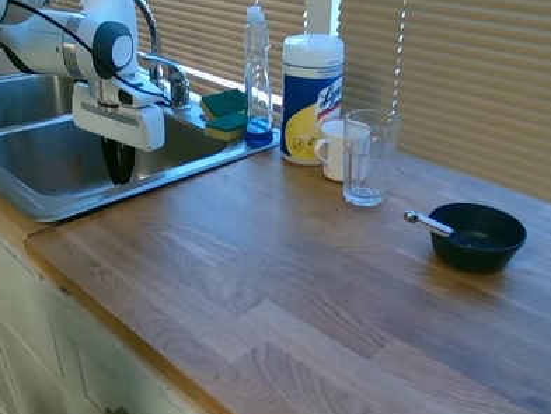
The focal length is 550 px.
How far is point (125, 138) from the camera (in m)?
0.975
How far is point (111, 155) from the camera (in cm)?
102.7
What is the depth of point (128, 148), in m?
1.006
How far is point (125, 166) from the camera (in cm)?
102.6
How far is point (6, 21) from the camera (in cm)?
47.9
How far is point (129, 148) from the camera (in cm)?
101.0
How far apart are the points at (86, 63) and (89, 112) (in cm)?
20.1
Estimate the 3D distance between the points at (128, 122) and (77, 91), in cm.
12.8
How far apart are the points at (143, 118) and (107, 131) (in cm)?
11.0
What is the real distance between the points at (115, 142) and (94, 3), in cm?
25.6
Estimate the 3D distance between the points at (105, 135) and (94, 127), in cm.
2.5
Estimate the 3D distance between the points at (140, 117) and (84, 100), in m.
0.150
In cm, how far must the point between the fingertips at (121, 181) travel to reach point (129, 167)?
3.8
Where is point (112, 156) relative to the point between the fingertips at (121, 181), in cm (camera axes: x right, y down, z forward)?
-0.7, -4.3, -3.3
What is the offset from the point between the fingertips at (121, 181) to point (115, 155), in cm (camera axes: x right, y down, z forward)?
-0.2, -4.6, -3.0
